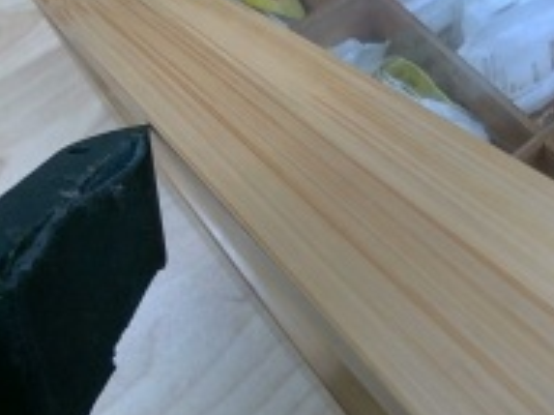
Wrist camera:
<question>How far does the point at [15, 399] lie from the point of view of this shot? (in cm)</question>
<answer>7.2 centimeters</answer>
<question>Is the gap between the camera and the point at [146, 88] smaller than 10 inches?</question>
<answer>yes</answer>
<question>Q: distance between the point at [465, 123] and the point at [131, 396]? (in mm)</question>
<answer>137 millimeters</answer>
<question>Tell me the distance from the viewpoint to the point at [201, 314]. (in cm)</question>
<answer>22.4 centimeters</answer>
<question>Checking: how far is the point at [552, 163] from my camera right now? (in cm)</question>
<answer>15.0 centimeters</answer>
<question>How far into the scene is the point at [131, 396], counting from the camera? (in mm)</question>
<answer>216 millimeters</answer>
